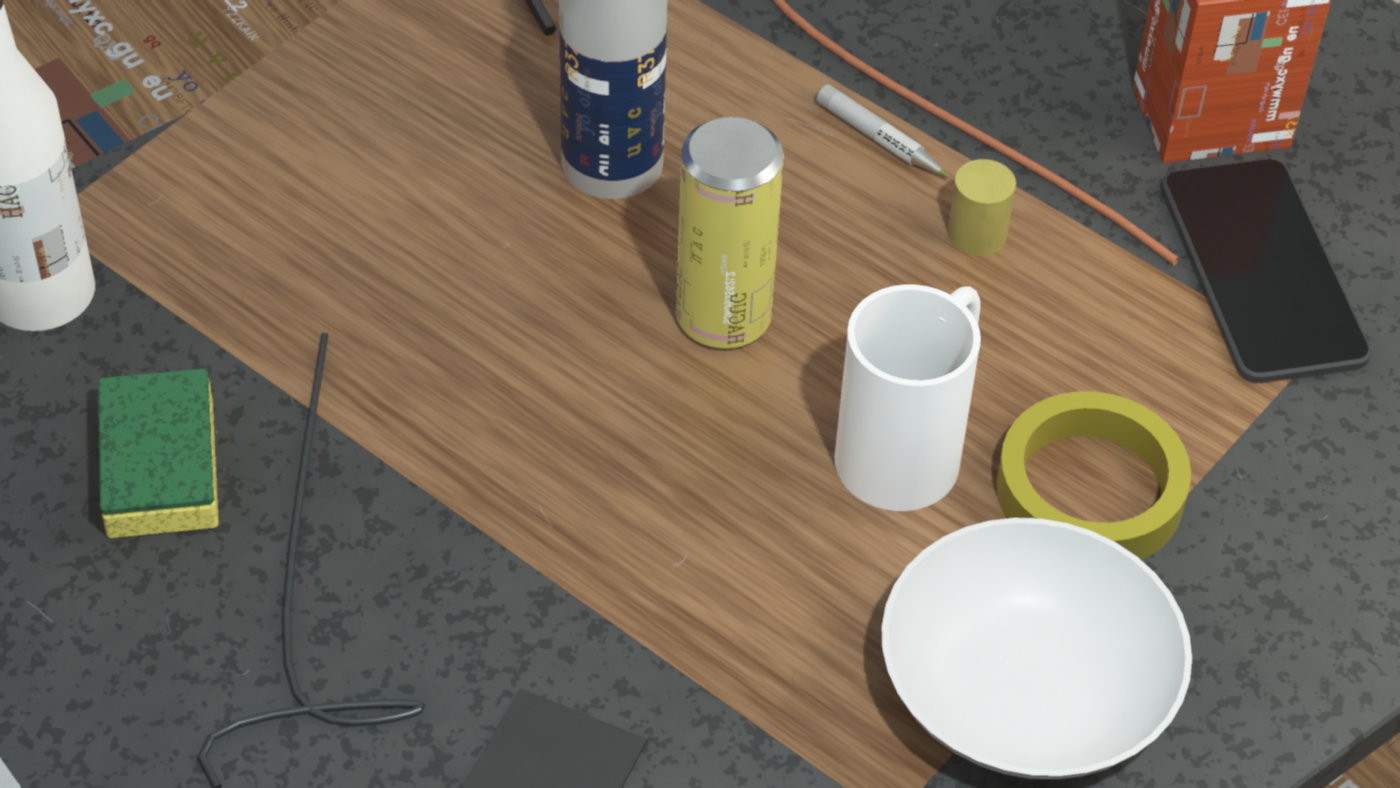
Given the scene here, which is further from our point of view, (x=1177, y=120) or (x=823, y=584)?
(x=1177, y=120)

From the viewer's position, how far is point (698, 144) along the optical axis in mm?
1439

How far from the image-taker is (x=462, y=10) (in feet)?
5.551

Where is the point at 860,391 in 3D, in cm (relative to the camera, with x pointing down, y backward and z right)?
(-0.1, -140.3, 8.1)

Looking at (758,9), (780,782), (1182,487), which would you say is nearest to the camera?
(780,782)

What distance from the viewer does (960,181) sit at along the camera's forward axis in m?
1.552

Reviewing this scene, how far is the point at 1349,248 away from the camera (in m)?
1.588

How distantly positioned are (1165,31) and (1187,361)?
0.199 meters

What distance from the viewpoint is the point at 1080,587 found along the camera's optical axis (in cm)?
141.2

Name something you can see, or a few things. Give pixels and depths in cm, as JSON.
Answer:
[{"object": "phone", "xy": [1265, 271], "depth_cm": 156.3}, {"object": "mug", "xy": [902, 418], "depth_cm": 140.0}]

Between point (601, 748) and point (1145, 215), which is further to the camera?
point (1145, 215)

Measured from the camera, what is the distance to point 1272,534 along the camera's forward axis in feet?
4.781

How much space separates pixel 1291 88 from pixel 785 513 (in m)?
0.405

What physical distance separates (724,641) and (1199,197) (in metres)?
0.413

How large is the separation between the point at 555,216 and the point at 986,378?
0.265m

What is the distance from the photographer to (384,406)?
1.495 meters

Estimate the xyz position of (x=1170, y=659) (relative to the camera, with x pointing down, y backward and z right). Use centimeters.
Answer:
(13.1, -137.1, 23.2)

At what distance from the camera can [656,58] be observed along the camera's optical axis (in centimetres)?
152.7
